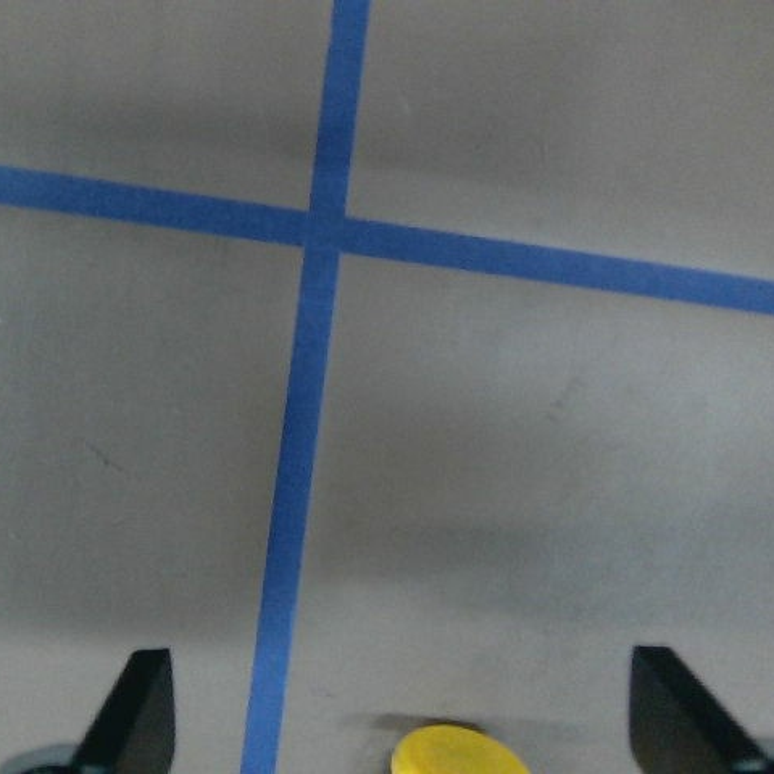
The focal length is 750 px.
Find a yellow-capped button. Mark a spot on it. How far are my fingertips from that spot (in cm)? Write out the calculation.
Where the fingertips would meet: pixel (405, 657), depth ~ 16.0 cm
Yellow-capped button: pixel (434, 749), depth ~ 20.3 cm
Ahead = object depth - fingertip depth = 20.3 - 16.0 = 4.3 cm
Right of the fingertips ~ 1.1 cm
Down from the fingertips ~ 4.1 cm
Total distance = sqrt(ahead**2 + right**2 + down**2) = sqrt(4.3**2 + 1.1**2 + 4.1**2) = 6.0 cm
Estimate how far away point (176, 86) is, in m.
0.197
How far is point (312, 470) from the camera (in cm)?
20.8
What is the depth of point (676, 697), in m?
0.125
